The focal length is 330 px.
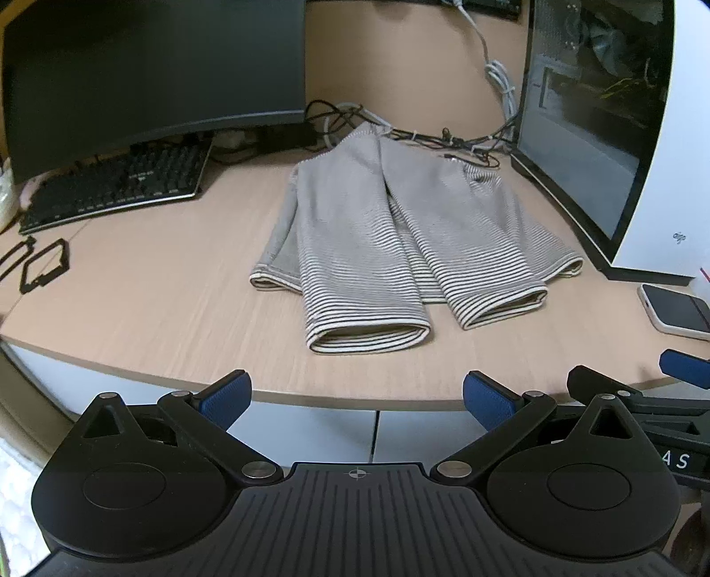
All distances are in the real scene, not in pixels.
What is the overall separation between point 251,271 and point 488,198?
0.307 meters

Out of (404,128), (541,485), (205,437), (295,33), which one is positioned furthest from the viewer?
(404,128)

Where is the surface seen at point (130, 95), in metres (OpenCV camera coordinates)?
(-0.356, -0.317, 0.363)

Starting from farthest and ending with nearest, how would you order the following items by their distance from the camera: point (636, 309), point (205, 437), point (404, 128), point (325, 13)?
point (404, 128) → point (325, 13) → point (636, 309) → point (205, 437)

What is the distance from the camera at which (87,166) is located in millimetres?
446

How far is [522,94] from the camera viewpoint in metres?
0.470

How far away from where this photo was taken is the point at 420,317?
231 mm

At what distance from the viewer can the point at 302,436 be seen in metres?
0.238

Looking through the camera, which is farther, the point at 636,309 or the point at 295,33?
the point at 295,33

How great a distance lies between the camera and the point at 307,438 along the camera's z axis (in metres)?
0.239

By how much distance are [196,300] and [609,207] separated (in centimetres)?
44.3

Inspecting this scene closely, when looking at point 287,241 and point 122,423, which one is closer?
point 122,423

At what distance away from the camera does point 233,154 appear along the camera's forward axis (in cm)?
55.4

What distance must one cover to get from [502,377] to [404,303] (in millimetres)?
93

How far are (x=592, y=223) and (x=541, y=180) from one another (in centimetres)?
14.7

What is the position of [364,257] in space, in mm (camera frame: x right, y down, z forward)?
(8, -34, 293)

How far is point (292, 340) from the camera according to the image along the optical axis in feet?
0.810

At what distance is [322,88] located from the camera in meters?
0.551

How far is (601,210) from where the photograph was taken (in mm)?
300

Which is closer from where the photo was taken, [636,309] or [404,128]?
[636,309]

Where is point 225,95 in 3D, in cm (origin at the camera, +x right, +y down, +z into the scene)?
(-18.5, -28.4, 38.2)

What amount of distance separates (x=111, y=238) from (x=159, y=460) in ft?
1.434

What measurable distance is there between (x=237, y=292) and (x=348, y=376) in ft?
0.432
